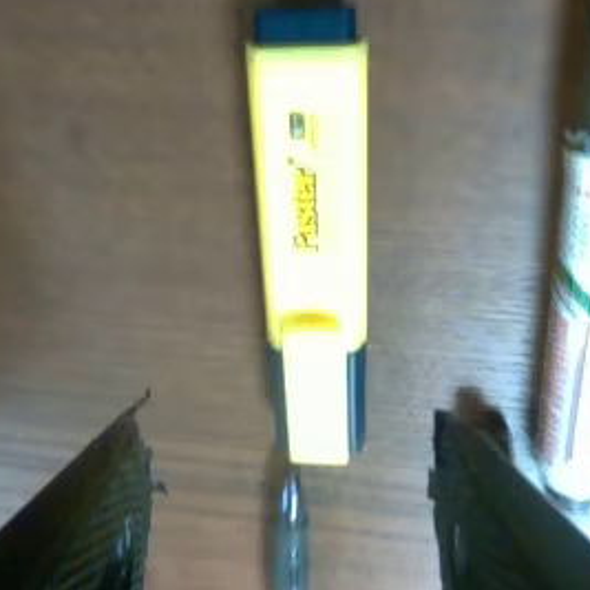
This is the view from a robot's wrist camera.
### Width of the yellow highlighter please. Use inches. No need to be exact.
approx. 1 in

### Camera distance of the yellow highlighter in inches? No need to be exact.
approx. 6 in

